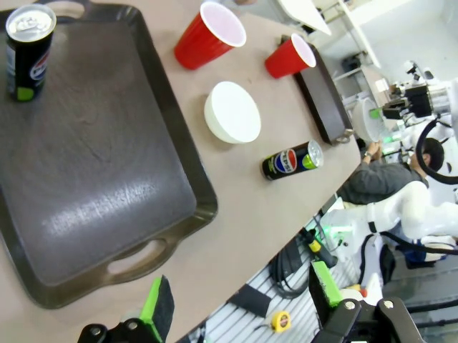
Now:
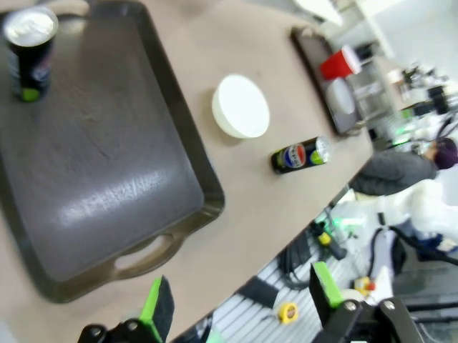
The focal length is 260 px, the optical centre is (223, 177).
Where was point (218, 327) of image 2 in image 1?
[211, 337]
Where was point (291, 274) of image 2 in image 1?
[283, 282]
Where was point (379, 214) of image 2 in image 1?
[369, 222]
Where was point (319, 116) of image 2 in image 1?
[309, 123]
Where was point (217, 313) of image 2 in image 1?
[209, 323]
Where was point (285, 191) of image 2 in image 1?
[277, 197]
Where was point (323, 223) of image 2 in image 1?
[314, 231]
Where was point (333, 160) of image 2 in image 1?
[323, 166]
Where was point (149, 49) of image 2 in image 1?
[142, 54]
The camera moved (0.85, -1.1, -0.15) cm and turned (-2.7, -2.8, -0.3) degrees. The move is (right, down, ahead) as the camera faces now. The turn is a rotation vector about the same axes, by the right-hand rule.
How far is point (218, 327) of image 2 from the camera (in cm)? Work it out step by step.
Same point in image 1: (211, 337)
Lens distortion: too large to triangulate
Depth by eye ≈ 51.6 cm
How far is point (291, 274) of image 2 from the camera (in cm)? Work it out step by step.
Same point in image 1: (283, 282)
Lens distortion: too large to triangulate
Depth by eye ≈ 67.2 cm
